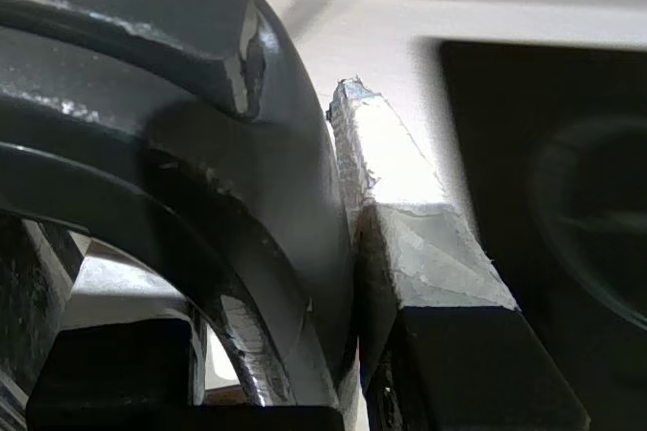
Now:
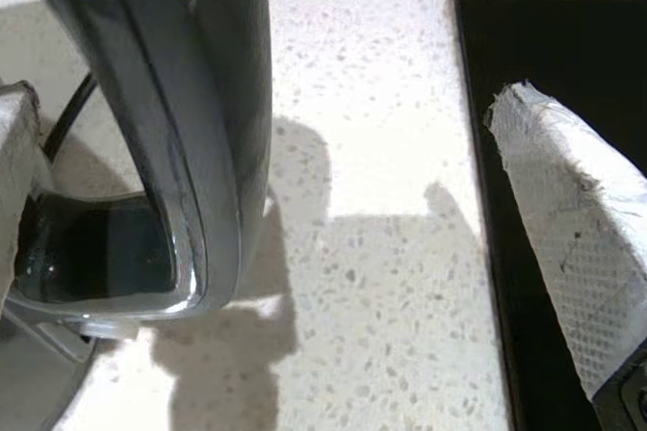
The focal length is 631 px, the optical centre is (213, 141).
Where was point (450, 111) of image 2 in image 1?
[430, 109]
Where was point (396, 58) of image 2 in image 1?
[398, 81]
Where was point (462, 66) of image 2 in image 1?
[435, 85]
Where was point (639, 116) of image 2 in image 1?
[533, 109]
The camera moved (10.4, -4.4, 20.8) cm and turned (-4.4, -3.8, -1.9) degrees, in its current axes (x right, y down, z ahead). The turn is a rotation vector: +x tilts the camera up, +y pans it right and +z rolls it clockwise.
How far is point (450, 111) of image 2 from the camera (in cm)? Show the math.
Match in image 1: (430, 109)
Lens distortion: small
With the camera's turn undone = (430, 109) rotated by (4.4, 3.8, 1.9) degrees = (481, 67)
Shift in y = 67 - 111 = -44 px
Pixels from centre = 67 - 141 = -74 px
Depth = (focal length × move down - pixels from centre × move ahead) / shift = (631 × (-4.4) - (-74) × 20.8) / (-44) = (-2776.4 - (-1539.2)) / (-44) = -1237.2 / (-44) = 28.1 cm
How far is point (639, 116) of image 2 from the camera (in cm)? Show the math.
Match in image 1: (533, 109)
Lens distortion: small
With the camera's turn undone = (533, 109) rotated by (4.4, 3.8, 1.9) degrees = (592, 70)
Shift in x = 592 - 639 = -47 px
Pixels from centre = 592 - 213 = 379 px
Depth = (focal length × move right - pixels from centre × move ahead) / shift = (631 × 10.4 - 379 × 20.8) / (-47) = (6562.4 - 7883.2) / (-47) = -1320.8 / (-47) = 28.1 cm
